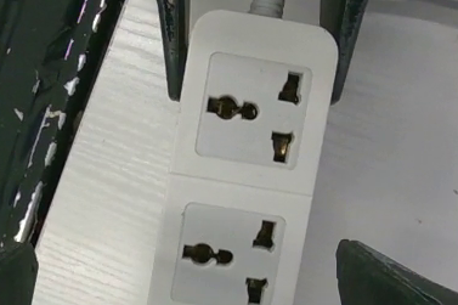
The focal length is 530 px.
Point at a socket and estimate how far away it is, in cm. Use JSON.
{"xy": [224, 277], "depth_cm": 17.6}
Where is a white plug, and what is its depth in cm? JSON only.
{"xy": [260, 58], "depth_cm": 17.0}
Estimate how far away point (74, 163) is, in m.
0.250
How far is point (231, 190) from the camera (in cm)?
17.4
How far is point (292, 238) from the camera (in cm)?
17.6
